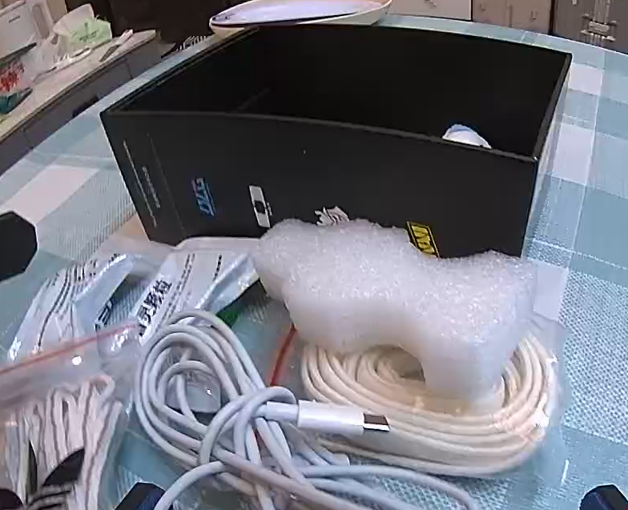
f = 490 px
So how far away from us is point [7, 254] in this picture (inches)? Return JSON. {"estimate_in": 4.9}
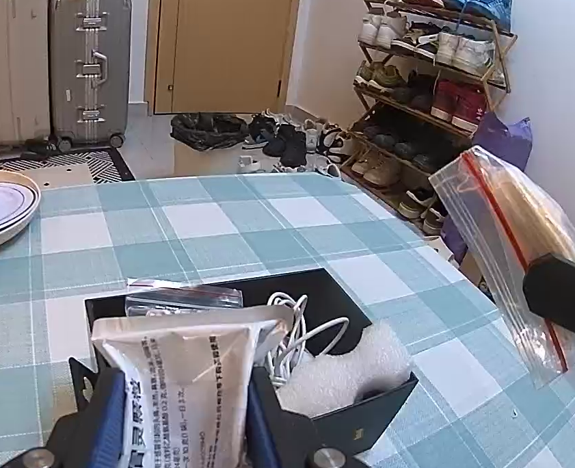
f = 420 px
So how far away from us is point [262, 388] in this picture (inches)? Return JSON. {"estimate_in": 4.2}
